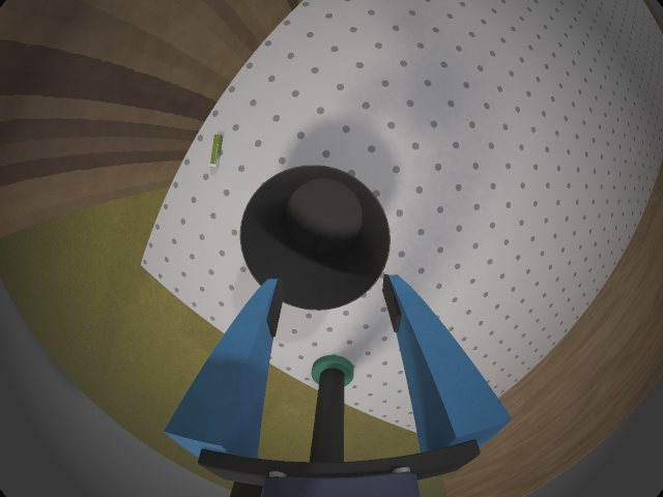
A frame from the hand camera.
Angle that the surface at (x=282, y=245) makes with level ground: 79°
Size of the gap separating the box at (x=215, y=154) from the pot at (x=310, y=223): 12.8 centimeters
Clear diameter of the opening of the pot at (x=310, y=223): 15.9 centimeters
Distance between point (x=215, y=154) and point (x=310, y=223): 19.3 centimeters
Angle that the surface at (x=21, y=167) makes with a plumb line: 0°
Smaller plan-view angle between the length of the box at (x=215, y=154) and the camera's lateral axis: 79°
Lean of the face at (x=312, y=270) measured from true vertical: 10°
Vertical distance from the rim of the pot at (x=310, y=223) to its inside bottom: 14.0 centimeters
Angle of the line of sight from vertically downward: 19°
